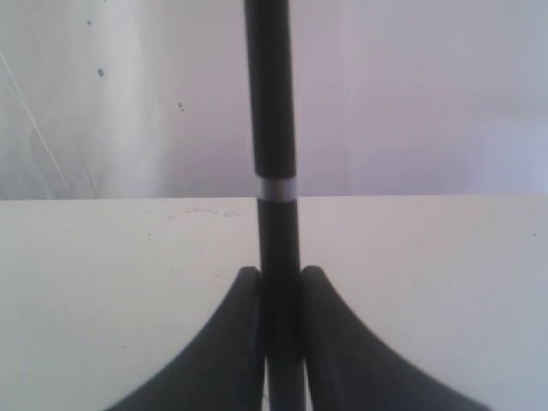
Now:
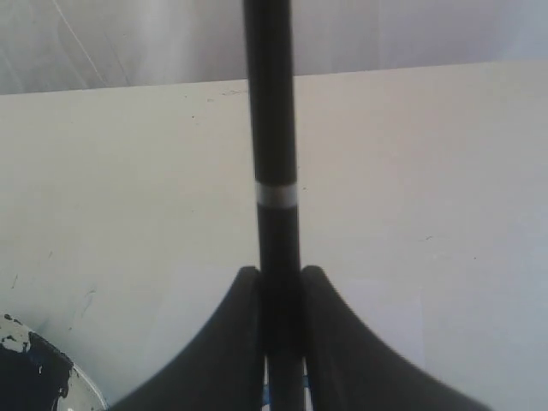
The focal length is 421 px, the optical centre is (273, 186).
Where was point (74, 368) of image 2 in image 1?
out of view
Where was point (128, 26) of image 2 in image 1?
[101, 141]
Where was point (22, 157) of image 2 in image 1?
out of view
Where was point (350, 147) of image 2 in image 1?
hidden
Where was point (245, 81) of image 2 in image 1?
[211, 201]
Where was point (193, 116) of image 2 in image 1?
[149, 235]
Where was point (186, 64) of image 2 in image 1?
[156, 181]
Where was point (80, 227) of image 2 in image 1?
out of view
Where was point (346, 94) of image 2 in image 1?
[313, 221]
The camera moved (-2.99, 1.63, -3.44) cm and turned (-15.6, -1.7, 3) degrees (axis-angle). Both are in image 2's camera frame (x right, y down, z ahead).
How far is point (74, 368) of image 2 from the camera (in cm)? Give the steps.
In image 1: out of view, so can't triangulate
Depth: about 31.5 cm
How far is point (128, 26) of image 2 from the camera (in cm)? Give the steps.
In image 1: (101, 141)
Lens distortion: small
With the camera's turn undone = (101, 141) rotated by (15.6, 1.7, -3) degrees = (99, 29)
Parallax in x = 99 - 128 = -29 px
Pixels from centre = 99 - 273 = -174 px
Depth = (focal length * move right - pixels from centre * move ahead) / parallax = (421 * (-2.99) - (-174) * (-3.44)) / (-29) = (-1258.79 - 598.56) / (-29) = -1857.35 / (-29) = 64.0 cm
